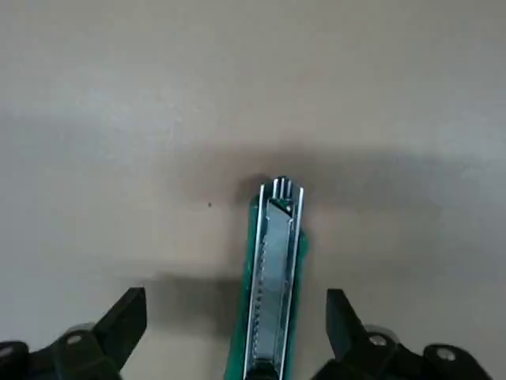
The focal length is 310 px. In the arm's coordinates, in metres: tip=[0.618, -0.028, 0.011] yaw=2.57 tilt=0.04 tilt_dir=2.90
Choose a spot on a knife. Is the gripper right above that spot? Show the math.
Knife: at (273, 286)
Where the gripper would land: (238, 293)
Offset right in the picture ≈ 0.017 m
Offset up in the picture ≈ 0.006 m
Picture right, in the arm's axes = (cos(yaw), sin(yaw)) = (cos(2.57), sin(2.57)) = (-0.841, 0.541)
Picture up, in the arm's axes = (-sin(yaw), cos(yaw)) = (-0.541, -0.841)
Move = offset right × picture right + offset up × picture up = 0.017 × (-0.841, 0.541) + 0.006 × (-0.541, -0.841) = (-0.018, 0.004) m
Target = tip + move = (0.618, -0.028) + (-0.018, 0.004) = (0.600, -0.024) m
Length of the move = √((-0.018)² + 0.004²) = 0.018 m
Lined up (within 0.02 m)? 0.018 < 0.02, so yes
